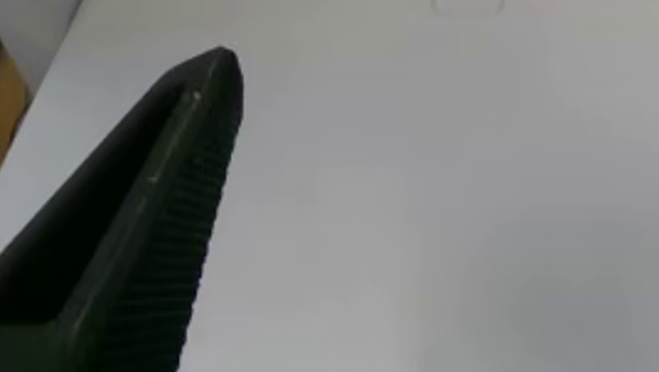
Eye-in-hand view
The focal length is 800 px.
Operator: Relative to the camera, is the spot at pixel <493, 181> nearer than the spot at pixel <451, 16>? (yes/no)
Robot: Yes
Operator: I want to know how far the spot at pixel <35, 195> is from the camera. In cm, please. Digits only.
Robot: 42.8
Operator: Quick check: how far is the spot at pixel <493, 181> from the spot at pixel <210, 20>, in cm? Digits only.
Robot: 21.3
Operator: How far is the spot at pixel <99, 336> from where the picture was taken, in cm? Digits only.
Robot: 8.4
